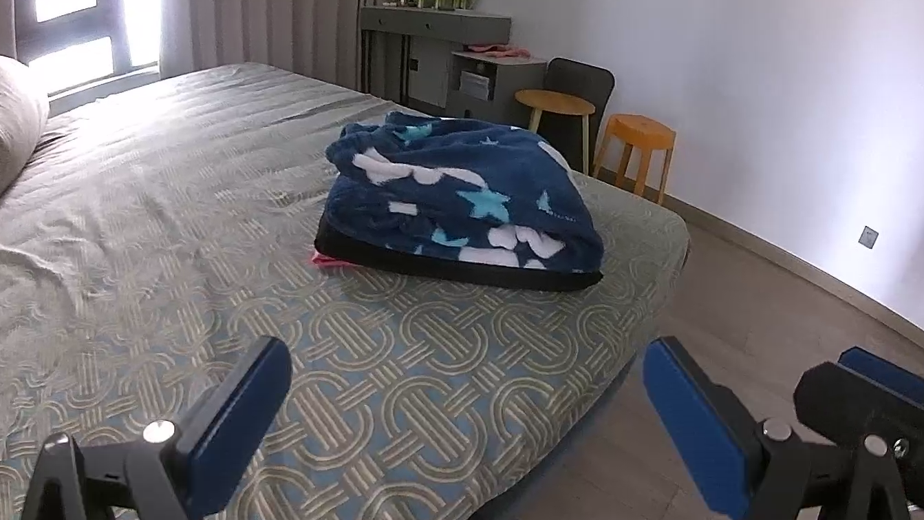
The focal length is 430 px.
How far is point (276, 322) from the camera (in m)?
0.36
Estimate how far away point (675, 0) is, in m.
1.58
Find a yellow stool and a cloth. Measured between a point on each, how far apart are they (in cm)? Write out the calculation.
Yellow stool: at (642, 133), depth ≈ 156.0 cm
Cloth: at (421, 186), depth ≈ 39.4 cm
Offset in the image plane ≈ 80.7 cm
Depth offset = 156.0 − 39.4 = 116.6 cm
Total distance = √(offset in the image plane² + depth offset²) = √(80.7² + 116.6²) = 141.8 cm
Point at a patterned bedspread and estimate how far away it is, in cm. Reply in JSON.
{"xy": [153, 233], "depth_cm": 45.5}
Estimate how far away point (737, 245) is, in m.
1.68
